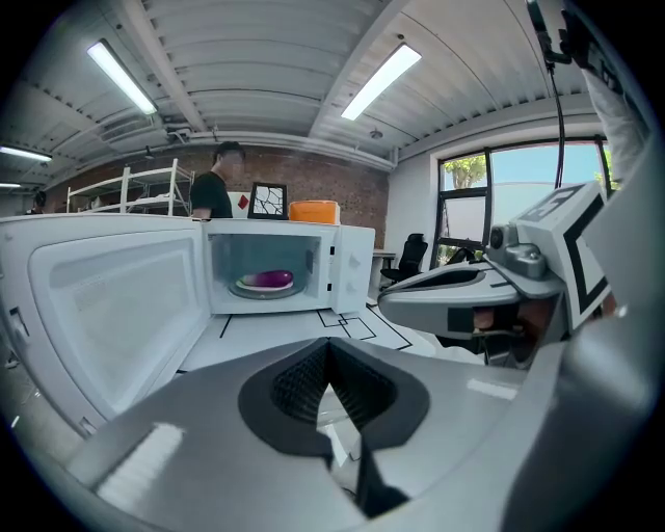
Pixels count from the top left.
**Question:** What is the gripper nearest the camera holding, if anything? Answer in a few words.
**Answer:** Nothing, it is empty

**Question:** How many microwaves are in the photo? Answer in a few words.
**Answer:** One microwave

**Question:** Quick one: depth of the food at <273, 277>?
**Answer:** 456 mm.

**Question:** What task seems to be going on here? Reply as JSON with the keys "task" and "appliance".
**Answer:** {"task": "putting an eggplant into or taking it out of a microwave", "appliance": "microwave"}

